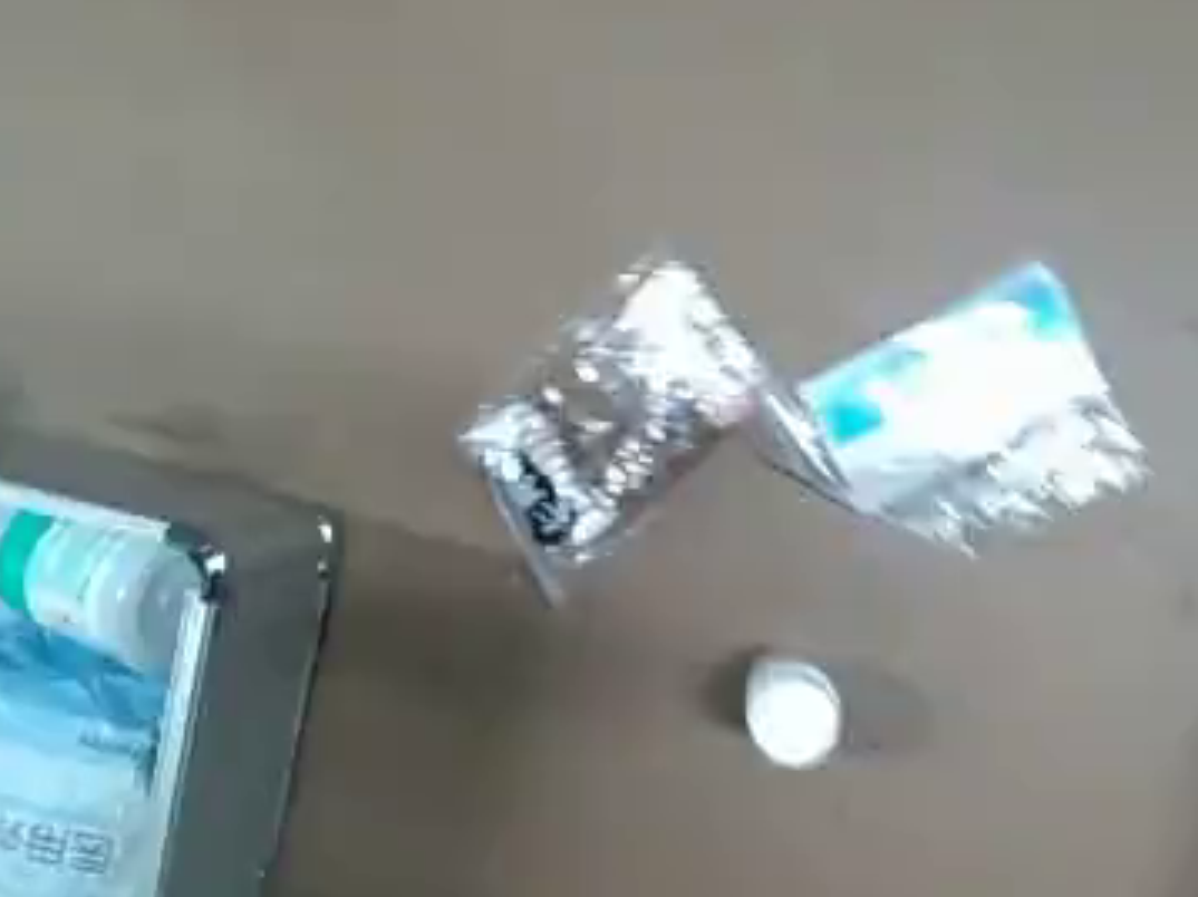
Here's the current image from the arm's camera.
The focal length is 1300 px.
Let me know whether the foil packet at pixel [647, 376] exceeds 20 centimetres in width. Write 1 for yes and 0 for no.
0
